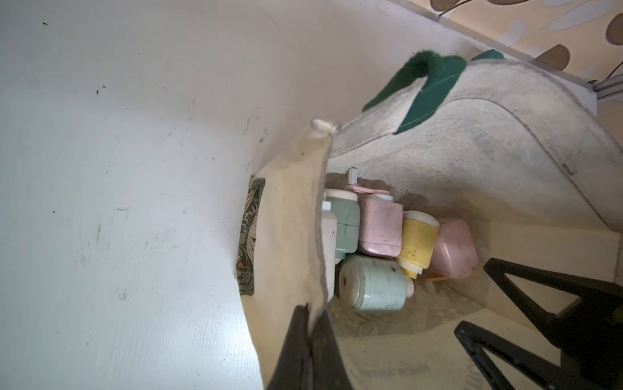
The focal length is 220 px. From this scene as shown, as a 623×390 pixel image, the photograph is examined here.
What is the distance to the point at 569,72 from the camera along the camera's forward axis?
0.510 m

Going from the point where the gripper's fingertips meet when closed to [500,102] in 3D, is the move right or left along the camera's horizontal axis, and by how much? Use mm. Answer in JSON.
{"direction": "right", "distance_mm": 134}

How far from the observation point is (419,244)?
0.282m

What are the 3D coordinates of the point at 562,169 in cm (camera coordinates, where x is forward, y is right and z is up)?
(18.2, 21.1, 1.9)

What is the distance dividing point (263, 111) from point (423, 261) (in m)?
0.286

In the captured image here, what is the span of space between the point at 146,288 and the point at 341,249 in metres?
0.236

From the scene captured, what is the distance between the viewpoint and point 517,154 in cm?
19.3

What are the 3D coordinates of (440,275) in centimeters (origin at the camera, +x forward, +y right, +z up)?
(31.7, 18.9, -11.1)

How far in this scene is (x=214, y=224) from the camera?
0.281m

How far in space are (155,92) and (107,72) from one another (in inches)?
2.08

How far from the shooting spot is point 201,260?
275 millimetres

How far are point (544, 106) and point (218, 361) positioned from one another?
1.306 ft

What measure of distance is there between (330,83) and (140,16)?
0.839 feet

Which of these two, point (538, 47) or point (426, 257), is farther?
point (538, 47)

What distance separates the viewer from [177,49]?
28.1cm

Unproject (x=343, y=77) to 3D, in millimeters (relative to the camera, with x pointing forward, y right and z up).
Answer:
(344, 52, 172)

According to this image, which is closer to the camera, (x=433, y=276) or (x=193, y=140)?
(x=193, y=140)

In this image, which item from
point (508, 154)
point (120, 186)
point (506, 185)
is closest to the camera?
point (508, 154)

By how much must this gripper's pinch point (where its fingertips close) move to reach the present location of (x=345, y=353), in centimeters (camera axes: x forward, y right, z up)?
(13.1, 3.6, -10.5)

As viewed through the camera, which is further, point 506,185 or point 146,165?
point 146,165

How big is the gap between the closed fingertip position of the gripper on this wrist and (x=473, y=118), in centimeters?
18.2

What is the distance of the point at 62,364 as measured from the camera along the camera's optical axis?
234 mm

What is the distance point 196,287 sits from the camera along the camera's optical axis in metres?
0.272

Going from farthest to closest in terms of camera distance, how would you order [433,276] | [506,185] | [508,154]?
[433,276]
[506,185]
[508,154]

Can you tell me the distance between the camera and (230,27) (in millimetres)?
300

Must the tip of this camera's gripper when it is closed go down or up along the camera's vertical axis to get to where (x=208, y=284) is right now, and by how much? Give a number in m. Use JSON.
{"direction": "down", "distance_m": 0.057}

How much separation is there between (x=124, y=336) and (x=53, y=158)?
0.667 ft
